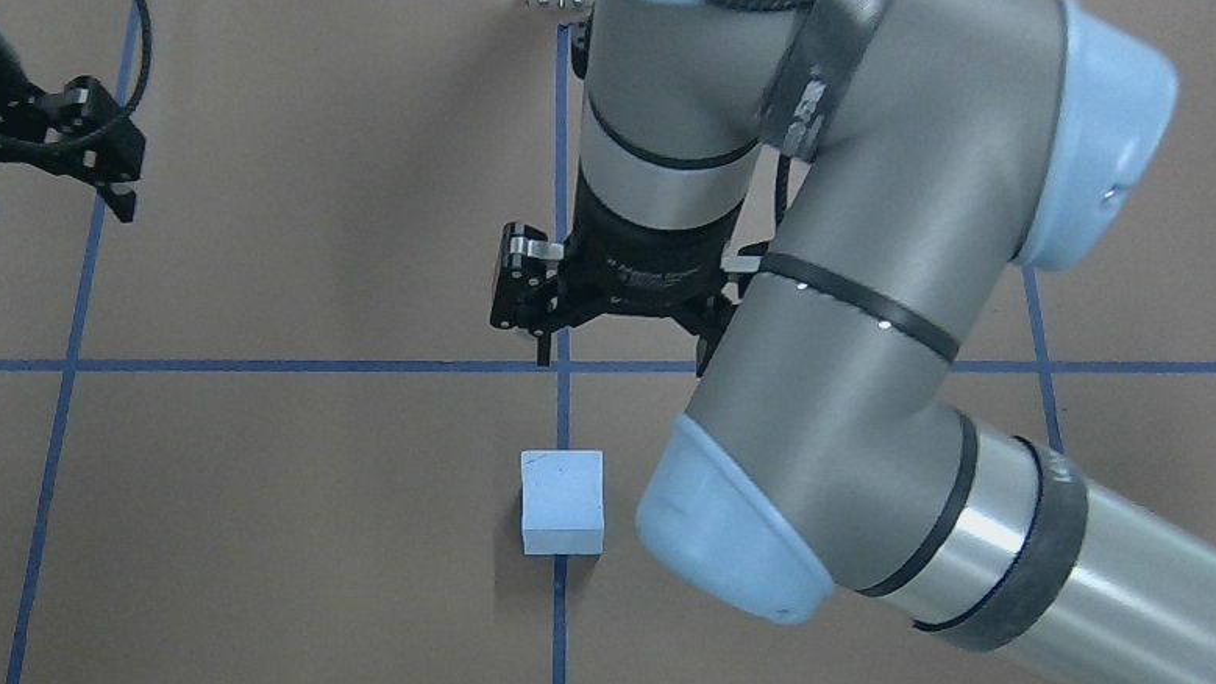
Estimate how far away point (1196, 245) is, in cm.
94.4
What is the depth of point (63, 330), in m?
0.901
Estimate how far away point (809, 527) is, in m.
0.360
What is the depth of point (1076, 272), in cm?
93.6
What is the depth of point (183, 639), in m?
0.817
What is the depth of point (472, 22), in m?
1.023
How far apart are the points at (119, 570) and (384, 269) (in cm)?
32.6
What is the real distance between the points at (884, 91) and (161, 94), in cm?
82.8
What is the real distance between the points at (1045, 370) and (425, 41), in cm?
63.1
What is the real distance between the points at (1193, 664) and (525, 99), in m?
0.781
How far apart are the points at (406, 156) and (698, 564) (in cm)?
71.8
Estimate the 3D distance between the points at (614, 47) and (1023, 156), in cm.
14.3
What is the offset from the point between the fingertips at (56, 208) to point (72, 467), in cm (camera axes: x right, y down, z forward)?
-7.4, 15.7, 17.9
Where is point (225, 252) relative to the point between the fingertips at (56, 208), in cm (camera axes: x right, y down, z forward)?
2.2, -2.9, 25.3
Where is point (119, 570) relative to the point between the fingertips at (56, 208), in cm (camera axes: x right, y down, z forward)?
-2.4, 23.6, 14.8
